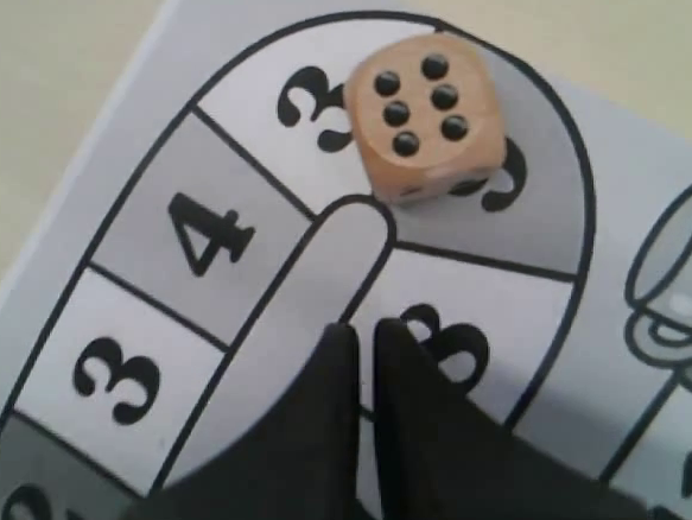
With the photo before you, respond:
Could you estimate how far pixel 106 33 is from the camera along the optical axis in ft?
0.524

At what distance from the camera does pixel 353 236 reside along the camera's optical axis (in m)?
0.148

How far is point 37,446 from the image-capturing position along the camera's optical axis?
0.161 metres

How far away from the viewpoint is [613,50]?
139 millimetres

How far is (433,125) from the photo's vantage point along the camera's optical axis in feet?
0.381

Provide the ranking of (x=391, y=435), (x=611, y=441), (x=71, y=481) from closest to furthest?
(x=391, y=435), (x=611, y=441), (x=71, y=481)

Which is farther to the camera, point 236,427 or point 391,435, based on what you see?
point 236,427

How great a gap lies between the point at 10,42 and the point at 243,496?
159mm

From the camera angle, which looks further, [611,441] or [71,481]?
[71,481]

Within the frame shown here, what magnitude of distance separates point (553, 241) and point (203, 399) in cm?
9.6

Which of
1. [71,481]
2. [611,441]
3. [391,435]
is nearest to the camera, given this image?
[391,435]

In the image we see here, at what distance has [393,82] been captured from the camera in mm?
117

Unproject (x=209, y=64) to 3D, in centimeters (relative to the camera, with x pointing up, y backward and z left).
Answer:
(5.2, -15.4, 3.7)

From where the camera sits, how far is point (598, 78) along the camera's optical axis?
0.139 metres

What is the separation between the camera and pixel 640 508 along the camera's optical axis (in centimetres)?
5.5

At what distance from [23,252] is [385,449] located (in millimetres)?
118

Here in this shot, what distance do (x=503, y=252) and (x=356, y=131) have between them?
0.161 ft

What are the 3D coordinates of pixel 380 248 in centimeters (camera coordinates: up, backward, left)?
(0.3, -14.7, -0.9)

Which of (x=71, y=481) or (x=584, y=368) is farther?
(x=71, y=481)

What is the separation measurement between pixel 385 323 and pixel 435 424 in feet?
0.139

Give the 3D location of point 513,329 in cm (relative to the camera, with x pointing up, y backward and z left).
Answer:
(-1.6, -14.1, -4.0)

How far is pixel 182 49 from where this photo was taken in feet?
0.511

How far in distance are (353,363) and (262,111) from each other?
0.081 m
